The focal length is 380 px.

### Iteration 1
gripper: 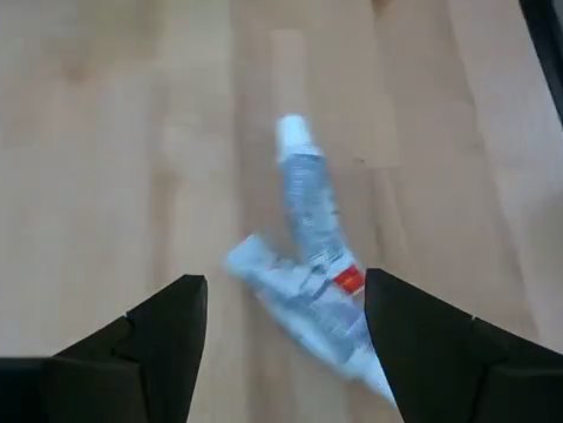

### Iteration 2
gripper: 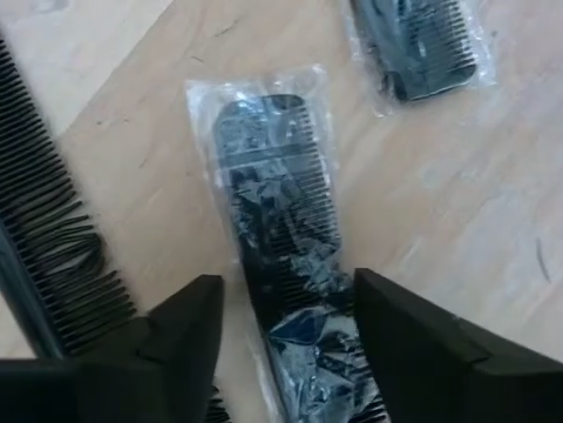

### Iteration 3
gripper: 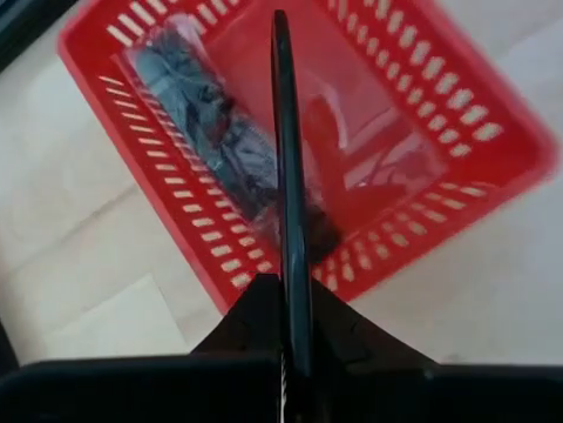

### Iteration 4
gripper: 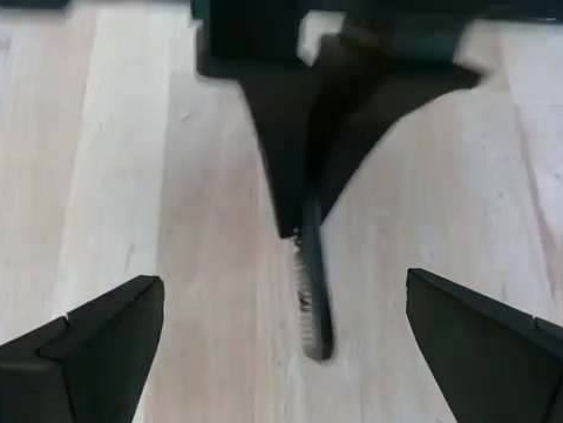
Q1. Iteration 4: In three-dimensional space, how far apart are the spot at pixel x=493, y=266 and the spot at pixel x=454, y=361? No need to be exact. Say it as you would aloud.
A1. thirteen centimetres

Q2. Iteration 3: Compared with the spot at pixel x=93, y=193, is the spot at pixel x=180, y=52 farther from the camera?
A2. no

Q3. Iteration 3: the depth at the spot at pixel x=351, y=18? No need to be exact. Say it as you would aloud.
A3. eighteen centimetres

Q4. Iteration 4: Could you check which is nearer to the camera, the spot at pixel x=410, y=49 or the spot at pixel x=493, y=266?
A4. the spot at pixel x=410, y=49

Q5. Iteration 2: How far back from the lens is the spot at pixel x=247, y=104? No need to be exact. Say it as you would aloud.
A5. nine centimetres

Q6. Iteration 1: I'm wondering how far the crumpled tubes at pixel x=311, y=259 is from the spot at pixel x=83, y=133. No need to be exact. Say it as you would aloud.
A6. sixteen centimetres

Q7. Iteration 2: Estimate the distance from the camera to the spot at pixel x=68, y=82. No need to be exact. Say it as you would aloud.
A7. nine centimetres

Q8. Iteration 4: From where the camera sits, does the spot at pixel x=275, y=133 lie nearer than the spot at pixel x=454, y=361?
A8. no

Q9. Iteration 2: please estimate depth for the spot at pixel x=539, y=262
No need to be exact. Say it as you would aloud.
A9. eleven centimetres

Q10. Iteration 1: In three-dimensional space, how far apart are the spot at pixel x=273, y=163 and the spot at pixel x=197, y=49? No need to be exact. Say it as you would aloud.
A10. ten centimetres

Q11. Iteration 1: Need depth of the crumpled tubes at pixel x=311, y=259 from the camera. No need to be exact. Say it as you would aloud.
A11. nineteen centimetres

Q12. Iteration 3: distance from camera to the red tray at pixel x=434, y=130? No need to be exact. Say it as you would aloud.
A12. seventeen centimetres

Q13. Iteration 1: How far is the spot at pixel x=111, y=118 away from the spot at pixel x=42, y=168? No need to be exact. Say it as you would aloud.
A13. five centimetres

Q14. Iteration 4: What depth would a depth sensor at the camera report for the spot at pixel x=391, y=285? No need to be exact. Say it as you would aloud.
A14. nineteen centimetres

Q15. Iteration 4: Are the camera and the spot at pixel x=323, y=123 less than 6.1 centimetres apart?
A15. no

